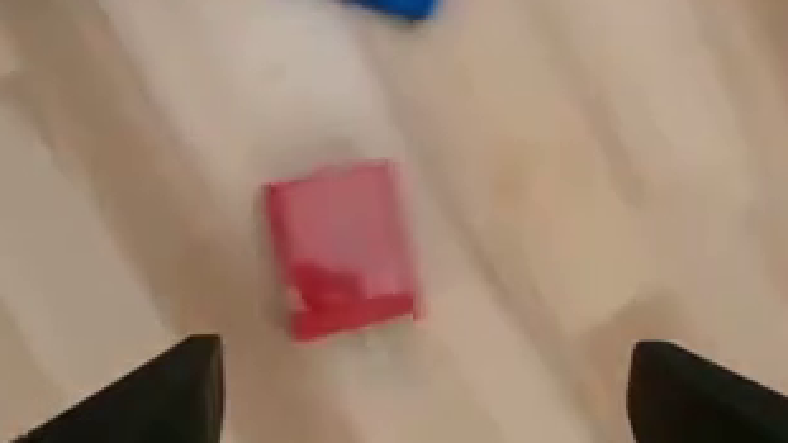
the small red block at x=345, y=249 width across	1.8 in
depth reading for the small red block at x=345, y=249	11.0 in
